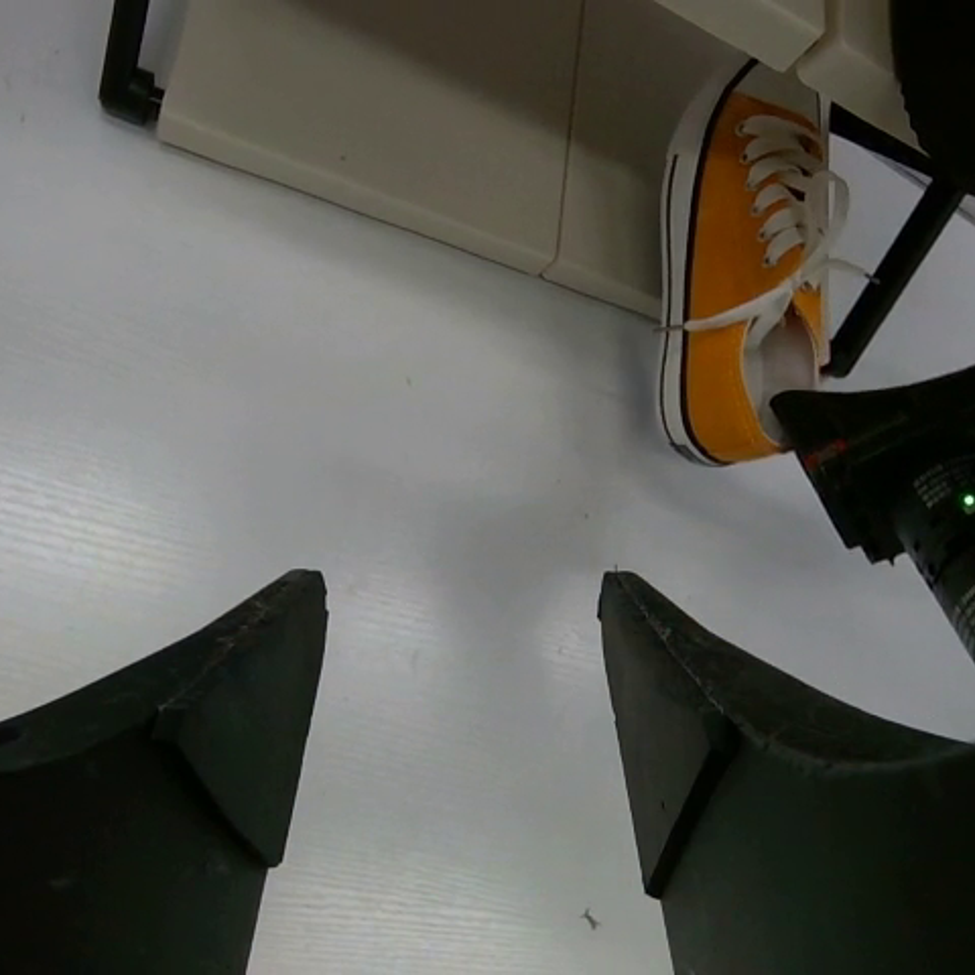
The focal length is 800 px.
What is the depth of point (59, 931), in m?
0.06
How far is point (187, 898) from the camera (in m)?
0.08
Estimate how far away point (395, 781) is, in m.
0.41
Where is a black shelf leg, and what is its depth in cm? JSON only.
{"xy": [941, 202], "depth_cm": 52.7}
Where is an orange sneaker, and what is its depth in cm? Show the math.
Pixel: (752, 191)
Edges: (662, 263), (826, 265)
Size in pixels = √((826 − 662)² + (265 − 263)²) = 164 px
Physical size ≈ 8.8 cm
Distance from the camera = focal length × physical size / size in pixels = 800 × 8.8 / 164 = 42.9 cm
